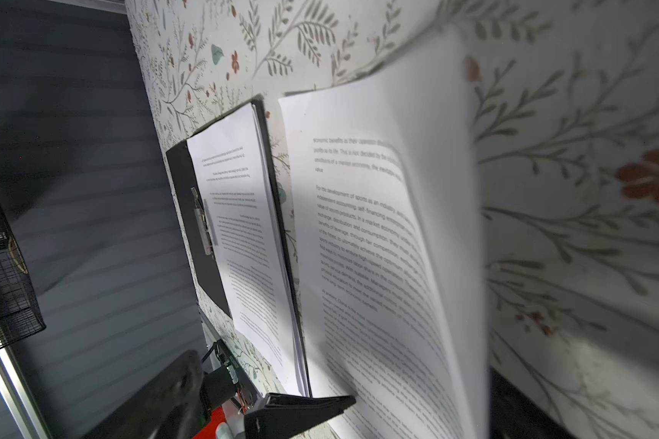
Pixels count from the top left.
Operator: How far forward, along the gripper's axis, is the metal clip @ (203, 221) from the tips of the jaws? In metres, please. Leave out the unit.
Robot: 0.291
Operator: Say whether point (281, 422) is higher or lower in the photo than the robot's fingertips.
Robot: lower
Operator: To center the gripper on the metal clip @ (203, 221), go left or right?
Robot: left
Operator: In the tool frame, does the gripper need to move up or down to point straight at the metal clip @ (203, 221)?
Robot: down
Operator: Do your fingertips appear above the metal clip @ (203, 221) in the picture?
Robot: no
